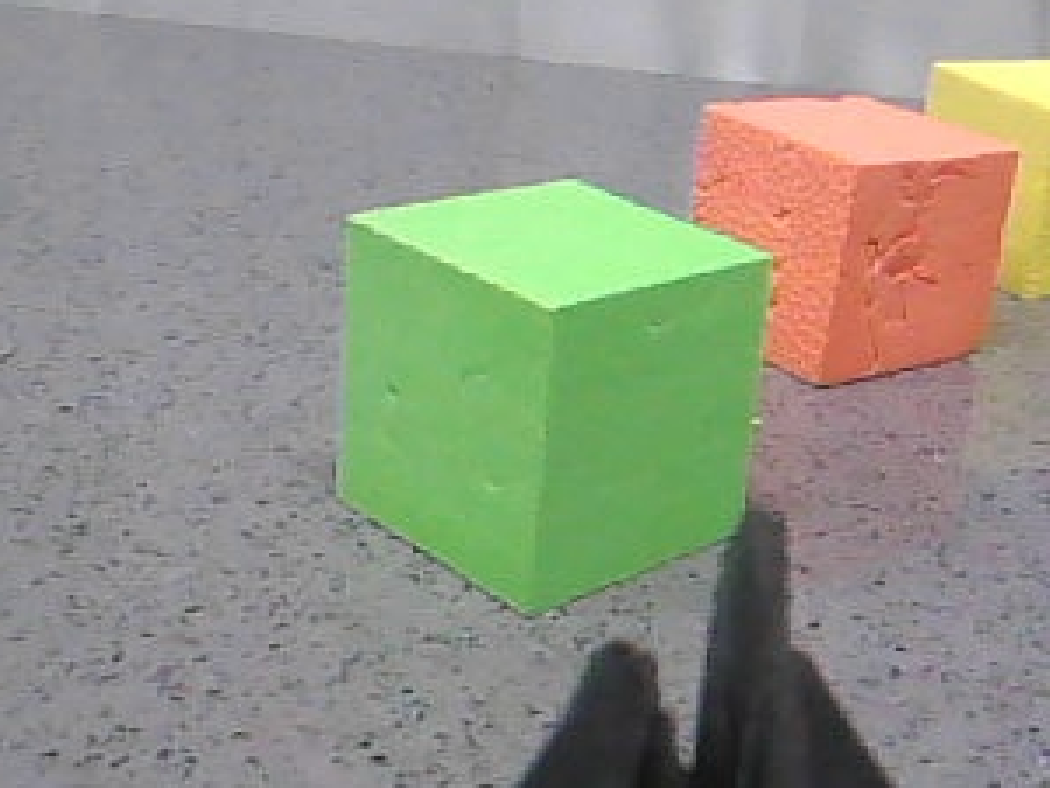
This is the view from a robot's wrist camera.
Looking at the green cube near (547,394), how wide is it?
8.2cm
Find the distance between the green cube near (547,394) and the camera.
30.2cm
